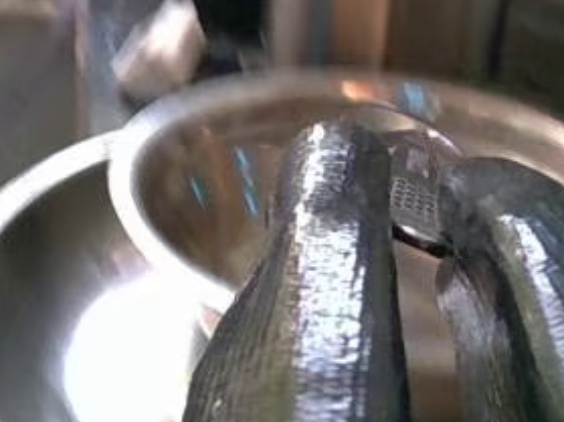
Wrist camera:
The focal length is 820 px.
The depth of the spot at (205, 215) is twenty-three centimetres.
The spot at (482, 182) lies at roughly eight centimetres from the camera.
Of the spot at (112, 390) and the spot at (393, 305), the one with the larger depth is the spot at (112, 390).
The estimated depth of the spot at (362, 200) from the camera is eight centimetres.
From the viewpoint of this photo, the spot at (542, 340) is six centimetres away.
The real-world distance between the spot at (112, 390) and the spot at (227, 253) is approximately five centimetres.
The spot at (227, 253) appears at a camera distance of twenty-four centimetres.
